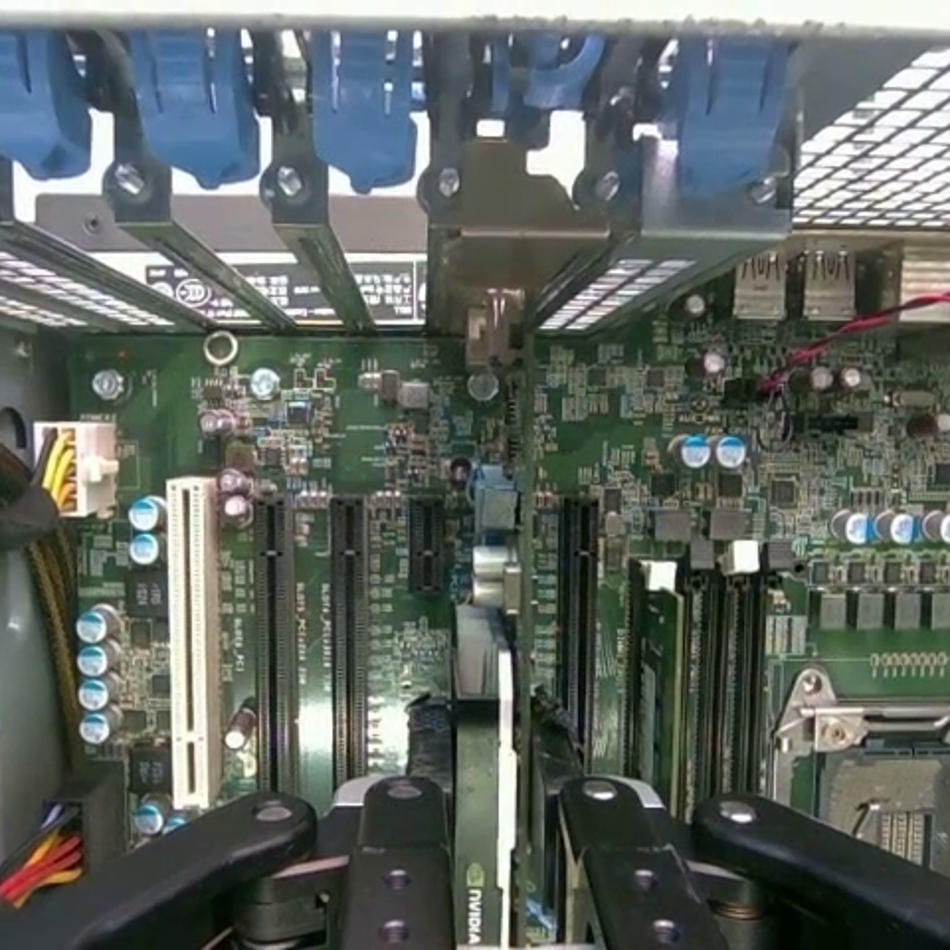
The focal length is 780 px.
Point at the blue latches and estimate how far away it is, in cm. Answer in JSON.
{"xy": [363, 99], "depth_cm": 8.6}
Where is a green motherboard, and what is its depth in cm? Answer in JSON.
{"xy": [699, 594], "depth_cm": 21.3}
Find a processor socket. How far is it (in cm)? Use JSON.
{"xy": [909, 770], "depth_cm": 21.8}
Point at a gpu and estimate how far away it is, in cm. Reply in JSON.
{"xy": [485, 683], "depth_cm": 14.4}
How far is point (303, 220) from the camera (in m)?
0.101
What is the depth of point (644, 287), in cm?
13.9
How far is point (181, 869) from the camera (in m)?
0.085
